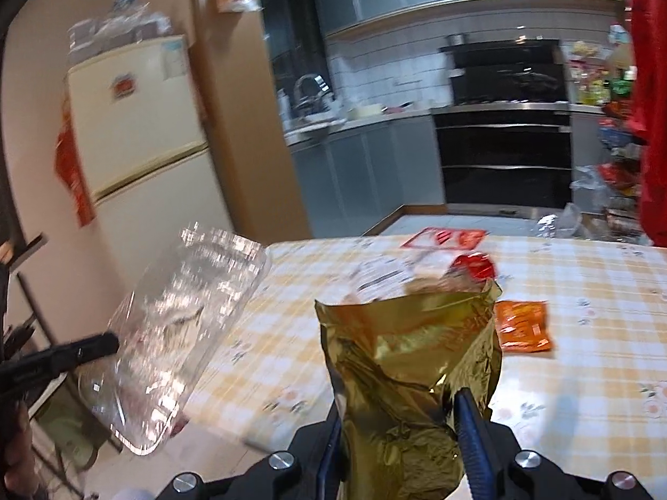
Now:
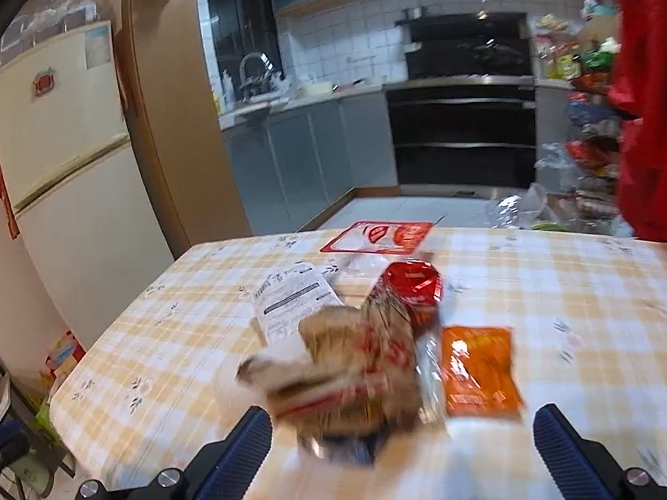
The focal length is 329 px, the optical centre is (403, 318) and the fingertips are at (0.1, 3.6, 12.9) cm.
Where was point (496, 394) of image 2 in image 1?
[536, 341]
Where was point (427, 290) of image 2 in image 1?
[487, 274]
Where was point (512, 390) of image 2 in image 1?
[546, 340]
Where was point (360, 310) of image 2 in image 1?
[443, 279]
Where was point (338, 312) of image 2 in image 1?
[428, 280]
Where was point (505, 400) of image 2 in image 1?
[542, 345]
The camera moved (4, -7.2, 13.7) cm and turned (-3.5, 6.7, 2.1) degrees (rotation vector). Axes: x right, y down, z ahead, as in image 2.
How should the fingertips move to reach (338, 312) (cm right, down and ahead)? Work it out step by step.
Same point in image 1: (428, 280)
Lens distortion: small
With the camera's turn undone = (428, 280) rotated by (3.5, -6.7, -2.1) degrees = (388, 259)
Shift in y = 259 - 312 = -53 px
Pixels from centre = 259 - 318 = -59 px
Depth = (focal length × move down - pixels from centre × move ahead) / shift = (329 × (-7.2) - (-59) × 13.7) / (-53) = (-2368.8 - (-808.3)) / (-53) = -1560.5 / (-53) = 29.4 cm
Right of the camera = (x - centre x) × depth / focal length = (338 - 403) × 29.4 / 329 = -5.8 cm
Down from the camera = (y - centre y) × depth / focal length = (312 - 318) × 29.4 / 329 = -0.5 cm
Offset = (right, down, depth) - fingertips = (-5.8, -0.5, 29.4) - (0.1, 3.6, 12.9) = (-5.9, -4.1, 16.5) cm
Between the fingers? no
